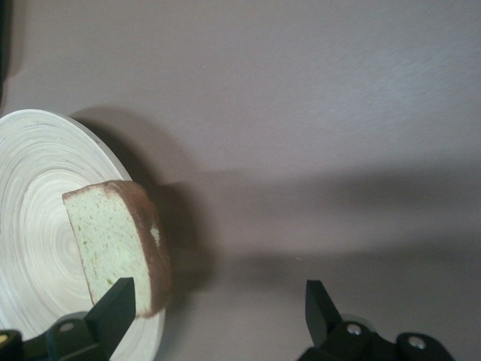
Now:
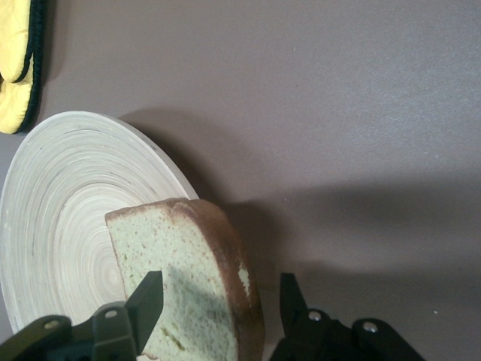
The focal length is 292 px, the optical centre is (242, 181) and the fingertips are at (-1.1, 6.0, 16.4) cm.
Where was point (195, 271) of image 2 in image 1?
[123, 231]
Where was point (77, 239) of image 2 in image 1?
[40, 217]
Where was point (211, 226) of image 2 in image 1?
[132, 198]
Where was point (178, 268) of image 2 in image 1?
[113, 231]
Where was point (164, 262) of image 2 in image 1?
[104, 227]
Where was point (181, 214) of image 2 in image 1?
[112, 191]
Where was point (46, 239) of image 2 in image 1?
[12, 218]
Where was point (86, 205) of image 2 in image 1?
[47, 188]
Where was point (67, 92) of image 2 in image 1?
[26, 89]
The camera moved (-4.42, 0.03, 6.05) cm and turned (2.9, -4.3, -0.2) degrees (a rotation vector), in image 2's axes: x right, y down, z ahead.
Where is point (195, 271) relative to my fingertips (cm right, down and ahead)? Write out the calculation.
Same point in image 1: (123, 231)
Lens distortion: small
With the camera's turn undone = (123, 231) rotated by (-2.9, 4.3, 0.2) degrees = (147, 244)
Parallax in x = 147 - 195 = -48 px
Pixels from centre = 147 - 242 = -95 px
Depth = (focal length * move right - pixels from centre * move ahead) / parallax = (292 * (-4.42) - (-95) * 6.05) / (-48) = (-1290.64 - (-574.75)) / (-48) = -715.89 / (-48) = 14.9 cm
Right of the camera = (x - centre x) * depth / focal length = (195 - 242) * 14.9 / 292 = -2.4 cm
Down from the camera = (y - centre y) * depth / focal length = (271 - 181) * 14.9 / 292 = 4.6 cm
Offset = (right, down, depth) - fingertips = (-2.4, 4.6, 14.9) - (-1.1, 6.0, 16.4) = (-1.3, -1.4, -1.5) cm
Between the fingers? maybe
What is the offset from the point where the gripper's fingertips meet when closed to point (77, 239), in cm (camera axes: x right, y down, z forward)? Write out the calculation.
Same point in image 1: (40, 217)
Lens distortion: small
With the camera's turn undone = (40, 217) rotated by (-2.9, 4.3, 0.2) degrees = (69, 229)
Parallax in y = 229 - 239 = -10 px
Pixels from centre = 229 - 181 = 48 px
Depth = (focal length * move down - pixels from centre * move ahead) / parallax = (292 * 0.03 - 48 * 6.05) / (-10) = (8.76 - 290.4) / (-10) = -281.64 / (-10) = 28.2 cm
Right of the camera ≈ -16.2 cm
Down from the camera ≈ 5.6 cm
Offset = (right, down, depth) - fingertips = (-16.2, 5.6, 28.2) - (-1.1, 6.0, 16.4) = (-15.1, -0.4, 11.8) cm
Between the fingers? no
